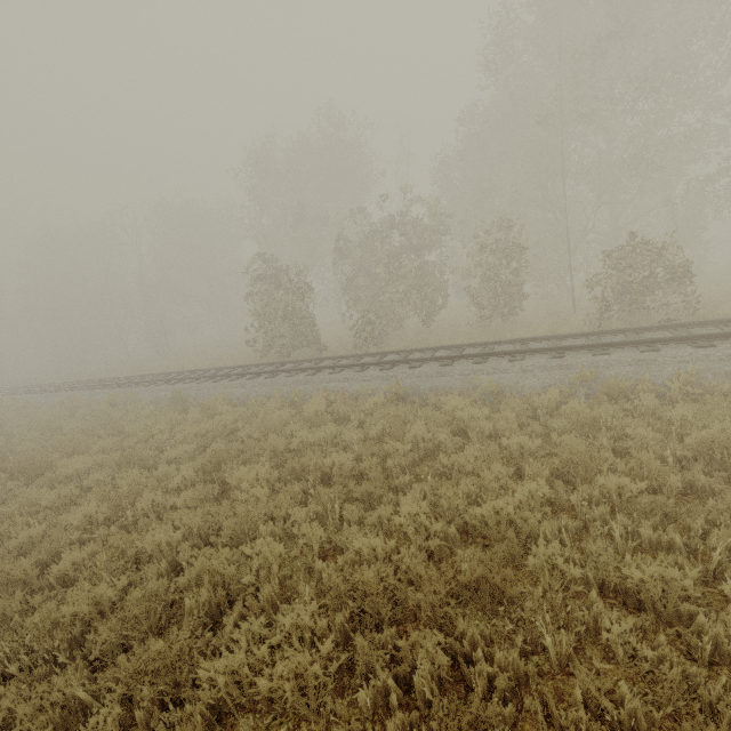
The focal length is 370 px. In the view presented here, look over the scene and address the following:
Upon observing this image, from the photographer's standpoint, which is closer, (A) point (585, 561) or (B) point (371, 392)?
(A) point (585, 561)

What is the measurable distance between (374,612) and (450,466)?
2.78m

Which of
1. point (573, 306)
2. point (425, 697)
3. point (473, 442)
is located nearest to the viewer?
point (425, 697)

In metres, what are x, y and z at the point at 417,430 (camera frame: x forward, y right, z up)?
(7.21, 1.03, -1.27)

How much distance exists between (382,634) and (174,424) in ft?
32.9

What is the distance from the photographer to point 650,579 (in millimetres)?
3258

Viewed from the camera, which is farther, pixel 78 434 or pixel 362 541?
pixel 78 434

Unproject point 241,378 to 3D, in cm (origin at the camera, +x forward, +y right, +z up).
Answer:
(1522, -516, -55)

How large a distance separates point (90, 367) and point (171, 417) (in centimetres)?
3494

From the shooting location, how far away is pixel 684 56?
16.5 m

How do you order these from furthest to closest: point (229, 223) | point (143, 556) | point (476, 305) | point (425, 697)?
point (229, 223) → point (476, 305) → point (143, 556) → point (425, 697)

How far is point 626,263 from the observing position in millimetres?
12984

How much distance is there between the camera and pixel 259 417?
35.0 feet

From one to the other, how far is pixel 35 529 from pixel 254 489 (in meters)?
3.93

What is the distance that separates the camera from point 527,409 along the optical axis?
8.30 metres

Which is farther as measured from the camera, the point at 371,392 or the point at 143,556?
the point at 371,392

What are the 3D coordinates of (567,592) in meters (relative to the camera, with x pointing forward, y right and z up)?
(3.84, 2.12, -2.38)

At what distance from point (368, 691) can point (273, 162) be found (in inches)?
1327

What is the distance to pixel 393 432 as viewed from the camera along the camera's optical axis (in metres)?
6.86

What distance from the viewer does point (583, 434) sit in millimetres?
6547

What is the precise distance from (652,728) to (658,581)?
40.4 inches
